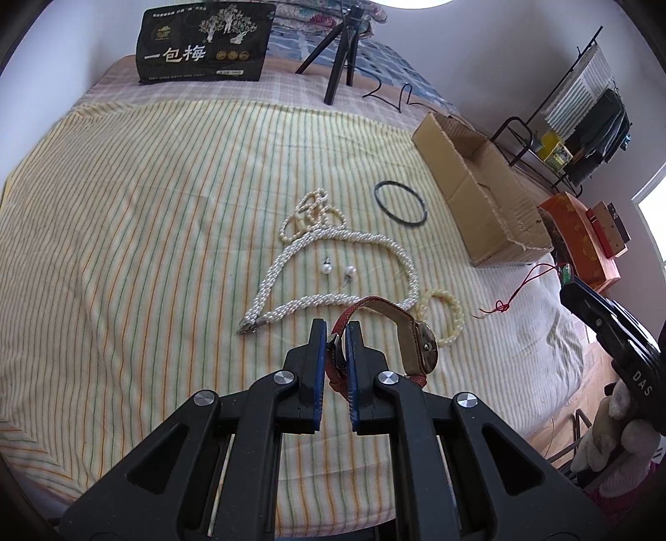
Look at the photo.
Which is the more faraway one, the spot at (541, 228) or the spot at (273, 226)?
Comparing the spot at (541, 228) with the spot at (273, 226), the object at greater depth is the spot at (541, 228).

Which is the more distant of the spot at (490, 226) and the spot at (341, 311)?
Between the spot at (341, 311) and the spot at (490, 226), the one that lies farther from the camera is the spot at (490, 226).

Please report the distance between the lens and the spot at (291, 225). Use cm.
The camera is separated from the spot at (291, 225) by 22.5 centimetres.

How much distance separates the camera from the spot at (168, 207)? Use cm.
The estimated depth of the spot at (168, 207) from the camera is 19.0 centimetres.

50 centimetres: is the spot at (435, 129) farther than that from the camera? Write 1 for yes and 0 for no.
0

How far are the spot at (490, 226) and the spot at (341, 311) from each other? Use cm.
The vector from the spot at (490, 226) to the spot at (341, 311) has a length of 19.8 centimetres.

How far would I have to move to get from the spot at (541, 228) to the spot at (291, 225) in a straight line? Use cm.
Going straight from the spot at (541, 228) to the spot at (291, 225) covers 38.5 centimetres.

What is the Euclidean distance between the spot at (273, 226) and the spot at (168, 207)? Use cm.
The straight-line distance between the spot at (273, 226) and the spot at (168, 207) is 9.9 centimetres.

